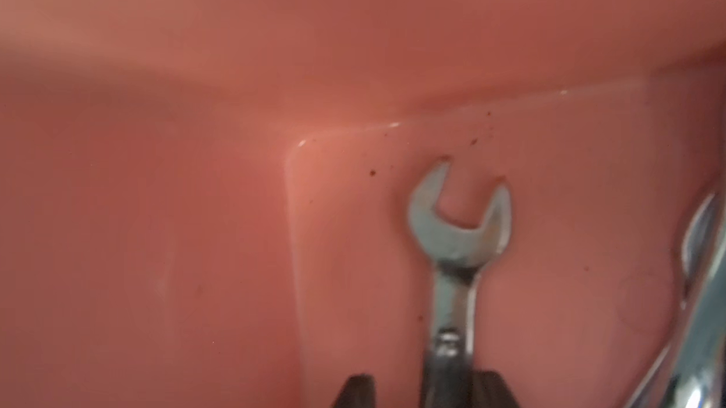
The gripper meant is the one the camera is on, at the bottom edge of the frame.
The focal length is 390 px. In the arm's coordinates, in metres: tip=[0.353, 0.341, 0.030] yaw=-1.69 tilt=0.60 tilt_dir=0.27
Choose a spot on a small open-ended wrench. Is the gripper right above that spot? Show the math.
Small open-ended wrench: pixel (460, 249)
Spot straight below the gripper: (409, 378)
Gap right in the picture ≈ 0.015 m
Gap up in the picture ≈ 0.034 m
Picture right, in the arm's axes = (cos(yaw), sin(yaw)) = (cos(-1.69), sin(-1.69)) = (-0.119, -0.993)
Picture up, in the arm's axes = (-sin(yaw), cos(yaw)) = (0.993, -0.119)
Move = gap right * picture right + gap up * picture up = 0.015 * (-0.119, -0.993) + 0.034 * (0.993, -0.119) = (0.032, -0.019) m
Target = tip + move = (0.353, 0.341) + (0.032, -0.019) = (0.385, 0.322) m
Distance to move = sqrt(0.032^2 + (-0.019)^2) = 0.037 m
Lined up (within 0.02 m)? 0.037 >= 0.02, so no
